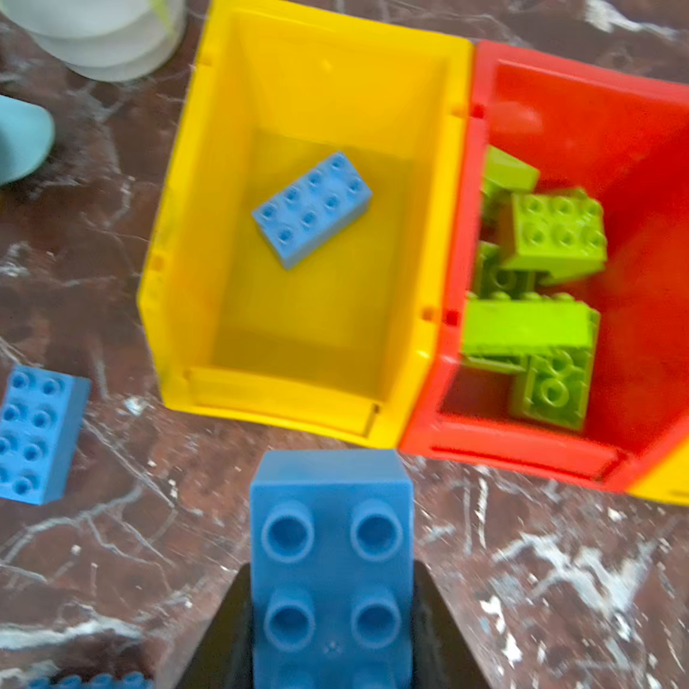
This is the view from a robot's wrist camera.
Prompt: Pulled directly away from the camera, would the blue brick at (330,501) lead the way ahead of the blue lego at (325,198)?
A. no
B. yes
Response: A. no

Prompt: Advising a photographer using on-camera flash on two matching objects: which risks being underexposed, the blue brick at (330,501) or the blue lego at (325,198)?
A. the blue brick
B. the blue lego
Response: B. the blue lego

